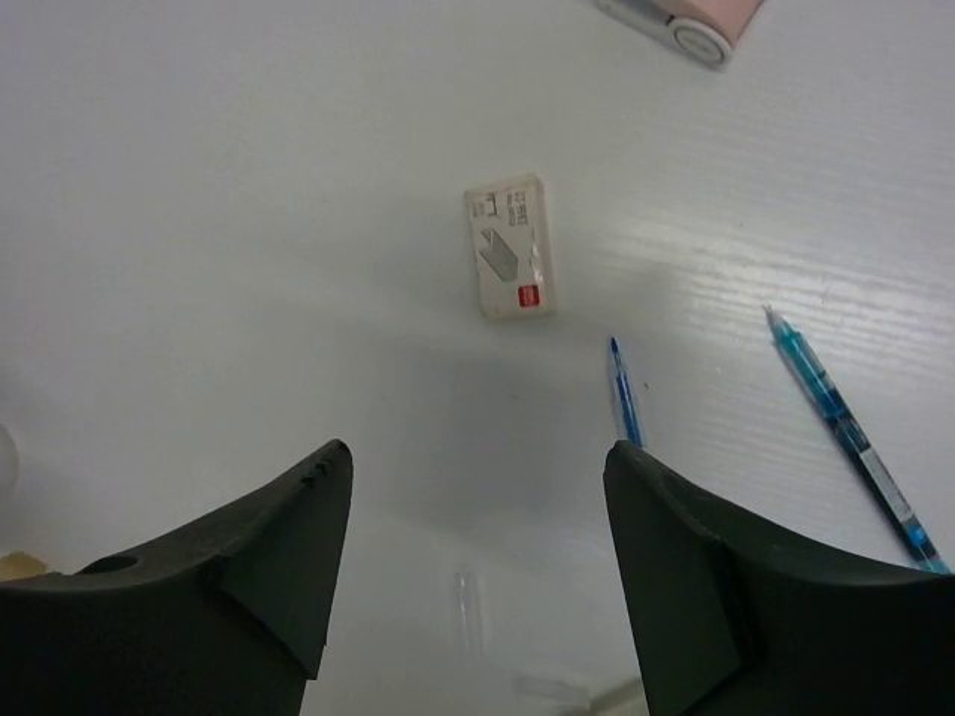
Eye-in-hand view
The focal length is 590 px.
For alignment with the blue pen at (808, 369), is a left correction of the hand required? No.
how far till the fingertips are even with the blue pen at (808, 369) 61 millimeters along the approach axis.
